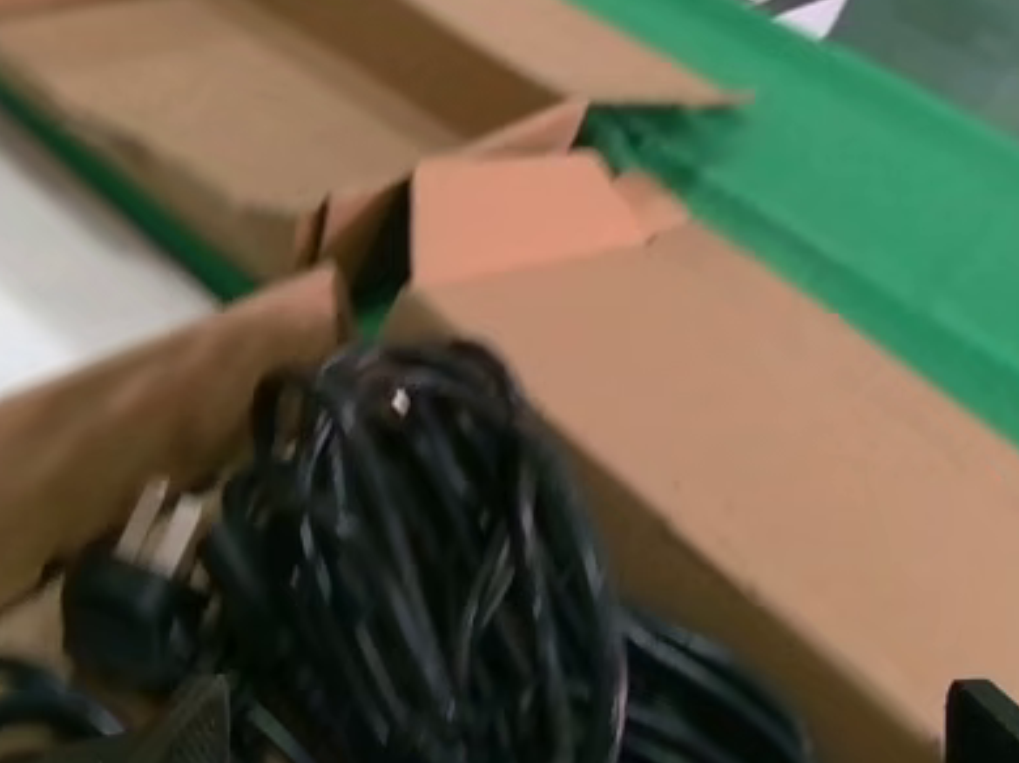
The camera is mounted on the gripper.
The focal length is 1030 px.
* **the plug size along longest axis:** 2 inches.
